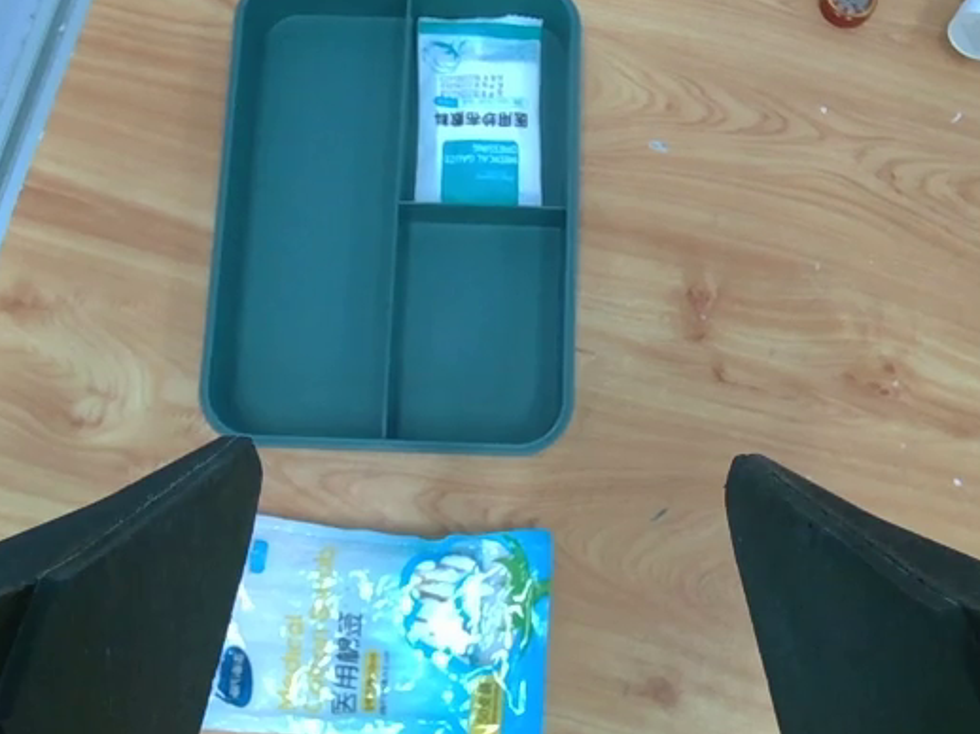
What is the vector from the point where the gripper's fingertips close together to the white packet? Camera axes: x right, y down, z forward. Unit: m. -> [-0.006, -0.140, 0.236]
